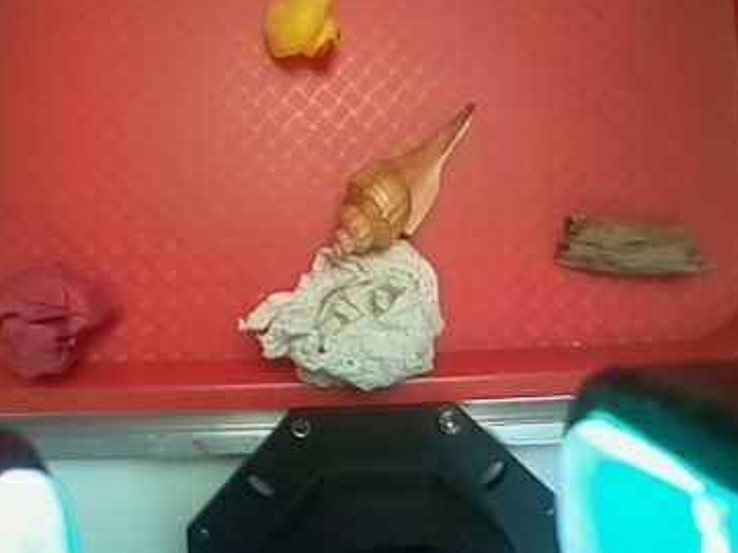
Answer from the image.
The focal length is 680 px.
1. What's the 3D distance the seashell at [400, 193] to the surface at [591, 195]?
8.6 centimeters
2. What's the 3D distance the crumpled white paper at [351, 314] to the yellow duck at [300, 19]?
11.8 centimeters
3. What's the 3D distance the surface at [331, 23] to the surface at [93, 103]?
10.5 centimeters
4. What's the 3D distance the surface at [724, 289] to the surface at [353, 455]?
17.5 centimeters
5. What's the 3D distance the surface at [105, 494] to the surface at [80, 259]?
9.8 centimeters
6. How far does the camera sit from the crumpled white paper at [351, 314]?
24.7 centimeters
